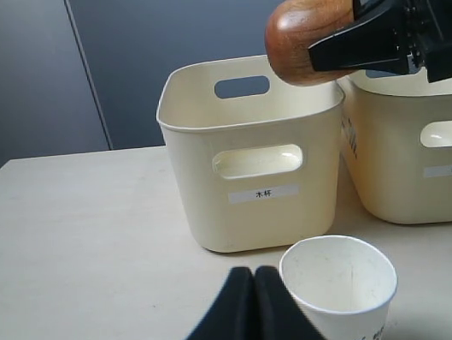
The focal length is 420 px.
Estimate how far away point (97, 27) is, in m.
0.96
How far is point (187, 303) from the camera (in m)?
0.40
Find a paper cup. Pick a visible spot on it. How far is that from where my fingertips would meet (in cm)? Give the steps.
Where the fingertips would meet: at (253, 298), depth ≈ 12.0 cm
Paper cup: at (339, 295), depth ≈ 32.4 cm
Forward = object depth - fingertip depth = 32.4 - 12.0 = 20.4 cm
Right of the fingertips ≈ 6.9 cm
Down from the fingertips ≈ 5.2 cm
Total distance = √(forward² + right² + down²) = √(20.4² + 6.9² + 5.2²) = 22.2 cm
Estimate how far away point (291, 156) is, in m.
0.61
